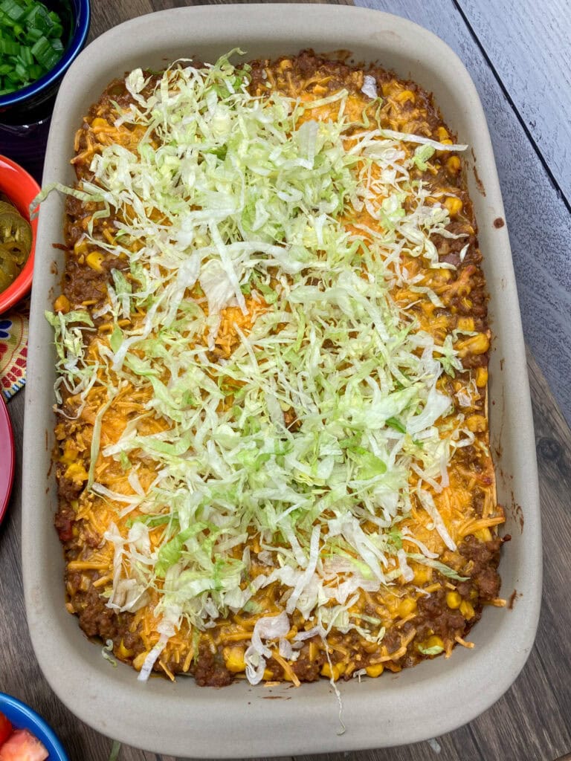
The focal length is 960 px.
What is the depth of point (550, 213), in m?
0.55
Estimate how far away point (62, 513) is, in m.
0.47
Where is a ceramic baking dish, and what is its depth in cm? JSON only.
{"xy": [513, 431], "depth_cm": 47.0}
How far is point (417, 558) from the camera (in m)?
0.46
